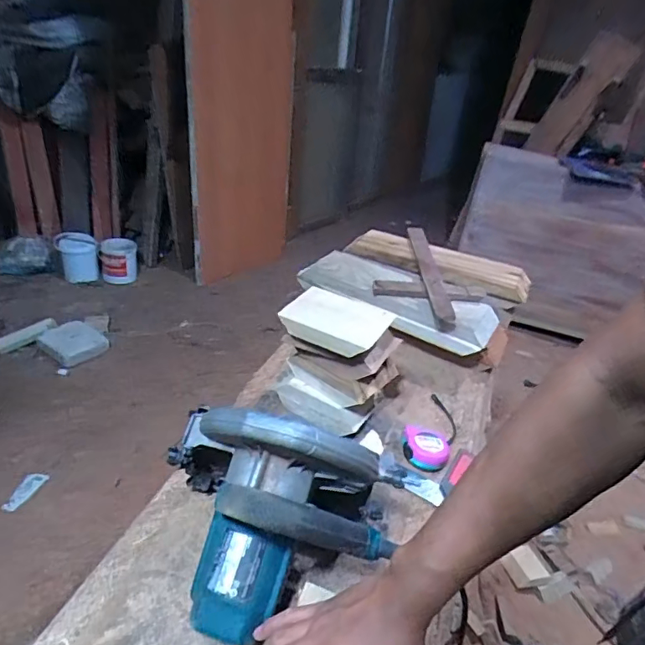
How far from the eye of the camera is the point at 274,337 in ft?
8.399

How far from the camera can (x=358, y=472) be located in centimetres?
55.4

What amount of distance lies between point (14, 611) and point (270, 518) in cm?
133.1

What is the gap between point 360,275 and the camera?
1049mm

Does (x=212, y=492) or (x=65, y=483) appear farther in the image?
(x=65, y=483)

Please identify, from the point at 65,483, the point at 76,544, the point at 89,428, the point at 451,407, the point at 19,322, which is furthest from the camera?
the point at 19,322

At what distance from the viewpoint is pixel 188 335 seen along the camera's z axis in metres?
2.446

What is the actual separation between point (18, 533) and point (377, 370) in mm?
1347

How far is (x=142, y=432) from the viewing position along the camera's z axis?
192.9 cm

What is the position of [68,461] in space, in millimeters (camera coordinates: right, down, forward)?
(-873, 476, 1746)

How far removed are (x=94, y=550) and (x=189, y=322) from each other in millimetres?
1249

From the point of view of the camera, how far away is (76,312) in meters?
2.432

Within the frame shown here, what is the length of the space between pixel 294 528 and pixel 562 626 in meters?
1.253

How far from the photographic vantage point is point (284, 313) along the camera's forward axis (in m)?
0.744

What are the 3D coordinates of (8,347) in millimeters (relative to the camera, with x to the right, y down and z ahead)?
(-1337, 105, 2169)

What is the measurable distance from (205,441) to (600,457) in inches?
16.41

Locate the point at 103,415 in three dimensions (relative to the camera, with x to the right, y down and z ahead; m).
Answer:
(-0.850, 0.362, 1.974)

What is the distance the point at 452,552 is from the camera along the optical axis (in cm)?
41.1

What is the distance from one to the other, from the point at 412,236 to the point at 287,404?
0.553 metres

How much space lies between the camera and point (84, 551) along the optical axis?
59.08 inches

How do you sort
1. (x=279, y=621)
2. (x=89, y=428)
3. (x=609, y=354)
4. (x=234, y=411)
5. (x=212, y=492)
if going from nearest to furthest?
(x=609, y=354) → (x=279, y=621) → (x=234, y=411) → (x=212, y=492) → (x=89, y=428)

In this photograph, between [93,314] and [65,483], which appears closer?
[65,483]

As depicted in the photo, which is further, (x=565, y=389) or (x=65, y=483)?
(x=65, y=483)
